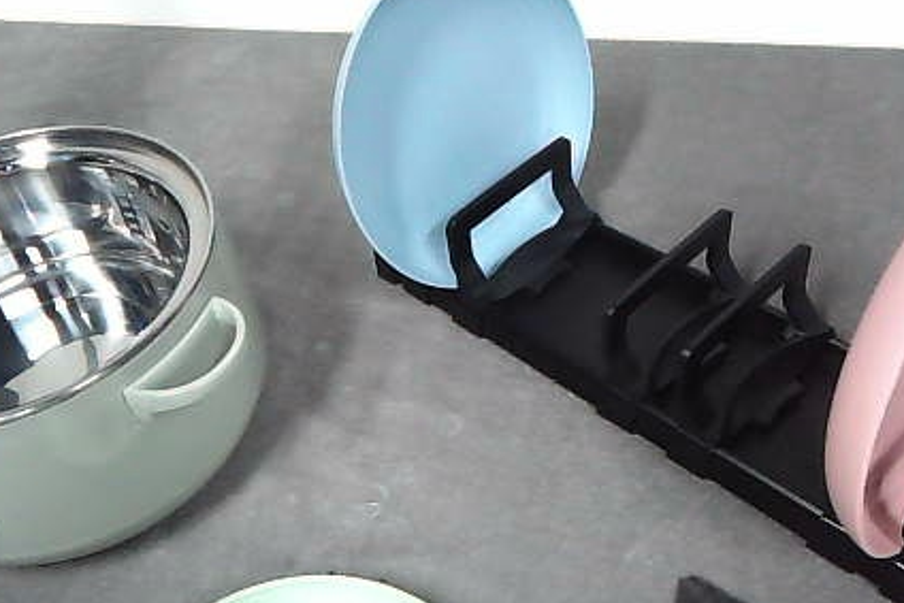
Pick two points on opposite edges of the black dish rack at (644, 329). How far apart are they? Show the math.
Real span ≈ 12.7 cm
Opposite edges: (680, 463), (810, 260)
Span in the image = √((810 − 680)² + (463 − 260)²) = 241 px
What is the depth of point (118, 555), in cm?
54.4
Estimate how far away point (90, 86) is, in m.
0.89
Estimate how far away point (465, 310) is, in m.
0.61
